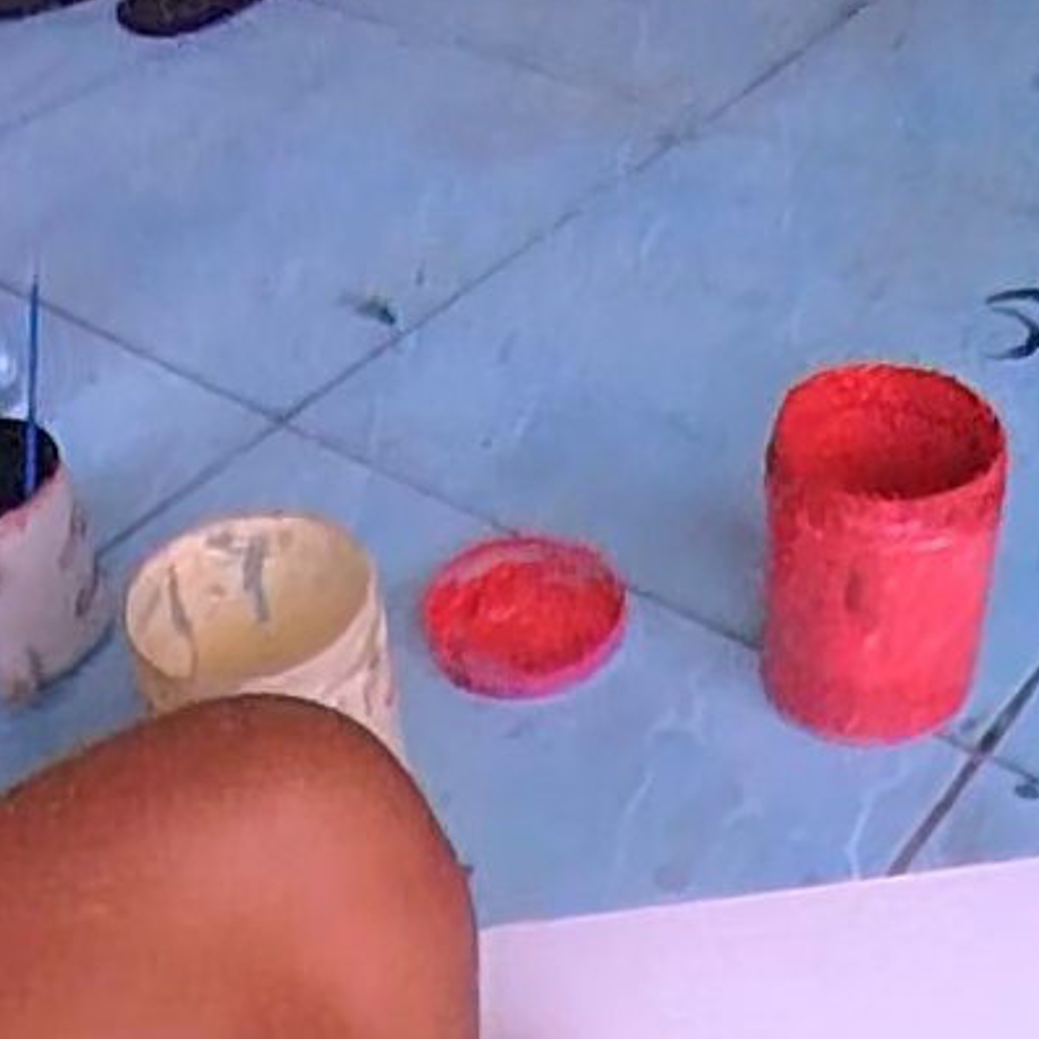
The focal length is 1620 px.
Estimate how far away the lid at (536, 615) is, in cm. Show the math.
Opposite edges: (419, 615), (626, 615)
Physical span ≈ 9.3 cm
Span in the image = 626 - 419 = 207 px
Depth = focal length * physical span / span in the image = 1620 * 9.3 / 207 = 72.8 cm
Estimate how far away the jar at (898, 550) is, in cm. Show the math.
Opposite edges: (886, 361), (882, 741)
Physical span ≈ 15.2 cm
Span in the image = sqrt((886 - 882)^2 + (741 - 361)^2) = 380 px
Depth = focal length * physical span / span in the image = 1620 * 15.2 / 380 = 64.8 cm
